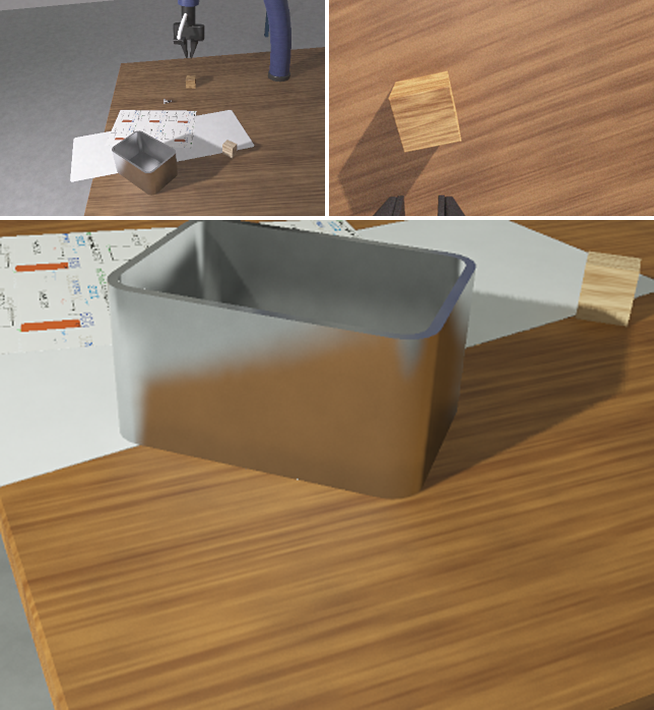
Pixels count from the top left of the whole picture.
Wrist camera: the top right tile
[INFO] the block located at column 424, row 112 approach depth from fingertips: 9 cm
